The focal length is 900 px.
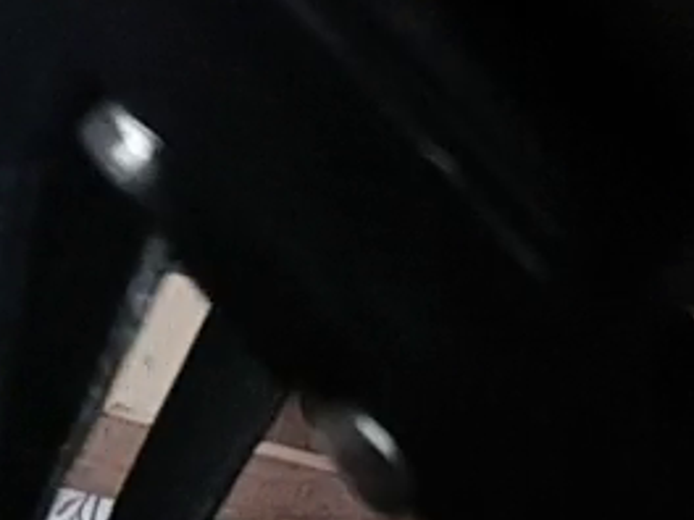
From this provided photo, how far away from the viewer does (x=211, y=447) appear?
0.342ft

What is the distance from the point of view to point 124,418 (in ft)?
0.617

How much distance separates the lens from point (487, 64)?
0.121 feet

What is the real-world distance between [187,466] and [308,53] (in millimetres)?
76

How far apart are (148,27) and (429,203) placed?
0.68 inches

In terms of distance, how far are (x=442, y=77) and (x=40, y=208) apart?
2.7 cm

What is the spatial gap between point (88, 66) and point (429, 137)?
2.0 cm

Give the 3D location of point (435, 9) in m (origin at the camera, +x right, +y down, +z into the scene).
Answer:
(0.004, -0.011, 0.037)

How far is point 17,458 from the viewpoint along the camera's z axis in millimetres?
61

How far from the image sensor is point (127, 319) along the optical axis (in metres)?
0.059

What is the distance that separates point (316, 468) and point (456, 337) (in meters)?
0.171

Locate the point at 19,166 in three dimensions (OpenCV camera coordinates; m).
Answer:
(-0.019, -0.006, 0.051)

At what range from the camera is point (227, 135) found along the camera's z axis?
4.3cm

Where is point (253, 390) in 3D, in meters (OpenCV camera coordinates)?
(-0.011, 0.015, 0.103)

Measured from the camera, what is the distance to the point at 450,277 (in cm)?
3.8

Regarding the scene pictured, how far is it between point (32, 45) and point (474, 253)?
0.028 meters

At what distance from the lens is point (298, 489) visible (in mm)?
202

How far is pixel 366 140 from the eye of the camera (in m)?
0.039
